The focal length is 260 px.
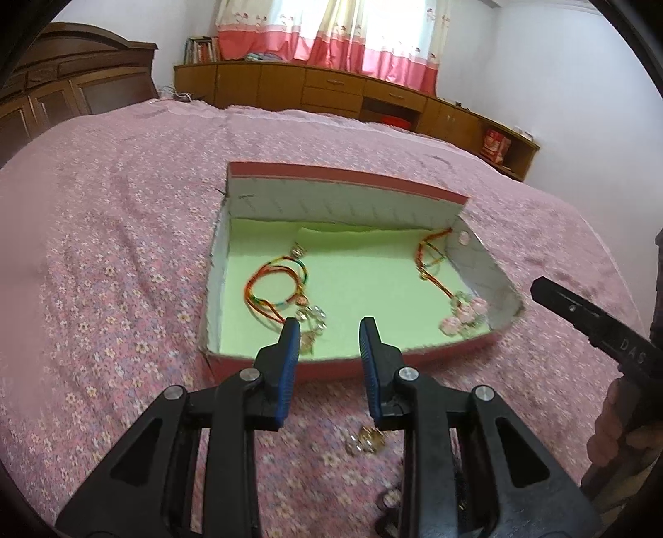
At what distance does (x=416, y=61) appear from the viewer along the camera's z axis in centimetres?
180.5

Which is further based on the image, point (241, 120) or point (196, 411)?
point (241, 120)

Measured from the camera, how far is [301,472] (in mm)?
118

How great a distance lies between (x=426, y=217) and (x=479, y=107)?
283.0cm

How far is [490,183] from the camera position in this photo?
0.53 metres

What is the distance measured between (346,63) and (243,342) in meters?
2.49

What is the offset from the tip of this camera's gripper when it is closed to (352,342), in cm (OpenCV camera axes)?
(2.0, 2.7, 6.3)

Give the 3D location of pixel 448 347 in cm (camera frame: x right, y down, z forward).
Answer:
(8.3, 5.7, 15.4)

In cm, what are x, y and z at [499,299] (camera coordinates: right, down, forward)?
(18.9, 3.8, 23.0)

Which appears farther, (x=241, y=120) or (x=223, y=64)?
(x=223, y=64)

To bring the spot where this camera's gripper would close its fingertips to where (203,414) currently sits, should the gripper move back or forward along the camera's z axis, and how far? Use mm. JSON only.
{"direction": "back", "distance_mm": 68}

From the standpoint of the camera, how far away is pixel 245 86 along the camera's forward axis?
161.2cm

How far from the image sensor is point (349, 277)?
24.8 centimetres

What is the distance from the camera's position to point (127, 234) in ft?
0.73

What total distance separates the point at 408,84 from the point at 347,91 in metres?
0.75

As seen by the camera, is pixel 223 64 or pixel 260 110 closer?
pixel 260 110

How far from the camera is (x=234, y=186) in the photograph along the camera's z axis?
0.709ft

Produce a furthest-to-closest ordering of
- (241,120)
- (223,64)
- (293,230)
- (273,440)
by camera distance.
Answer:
(223,64) > (241,120) > (293,230) > (273,440)

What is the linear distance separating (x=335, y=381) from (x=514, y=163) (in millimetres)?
2437

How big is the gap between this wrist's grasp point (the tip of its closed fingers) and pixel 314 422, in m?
0.07

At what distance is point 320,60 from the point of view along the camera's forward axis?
5.855 feet

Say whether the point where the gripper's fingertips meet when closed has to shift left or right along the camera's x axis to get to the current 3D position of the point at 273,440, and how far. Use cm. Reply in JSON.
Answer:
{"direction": "left", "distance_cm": 3.4}

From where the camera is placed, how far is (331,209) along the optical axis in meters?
0.26

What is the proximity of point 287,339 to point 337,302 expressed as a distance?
0.13 m

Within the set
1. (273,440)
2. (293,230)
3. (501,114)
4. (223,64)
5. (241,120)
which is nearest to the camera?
(273,440)

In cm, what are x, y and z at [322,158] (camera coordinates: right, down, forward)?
(-0.9, -19.7, 44.5)

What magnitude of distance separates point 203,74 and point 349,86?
1.23 meters
